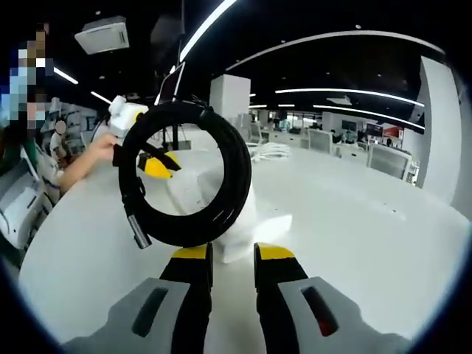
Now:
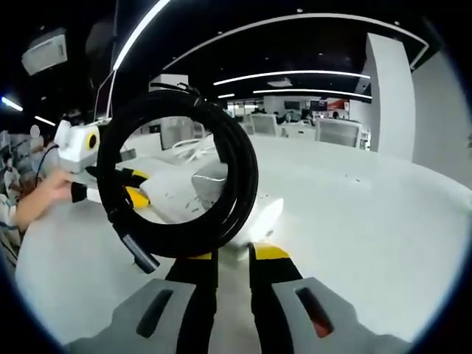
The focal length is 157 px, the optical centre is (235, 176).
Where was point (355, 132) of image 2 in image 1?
[403, 163]
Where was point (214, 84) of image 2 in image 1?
[275, 92]
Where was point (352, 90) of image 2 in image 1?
[407, 117]
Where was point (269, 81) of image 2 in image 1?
[329, 97]
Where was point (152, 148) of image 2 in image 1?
[208, 144]
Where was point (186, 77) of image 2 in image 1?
[248, 80]
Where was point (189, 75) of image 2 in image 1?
[251, 79]
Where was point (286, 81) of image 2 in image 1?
[345, 99]
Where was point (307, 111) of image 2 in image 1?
[363, 134]
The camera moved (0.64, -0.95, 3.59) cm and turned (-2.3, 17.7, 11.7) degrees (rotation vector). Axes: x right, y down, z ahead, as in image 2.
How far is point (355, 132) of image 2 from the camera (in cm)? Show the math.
In image 1: (403, 163)
Lens distortion: too large to triangulate
Estimated depth: about 101.4 cm
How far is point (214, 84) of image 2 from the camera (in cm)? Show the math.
In image 1: (275, 92)
Lens distortion: too large to triangulate
Estimated depth: about 481.1 cm
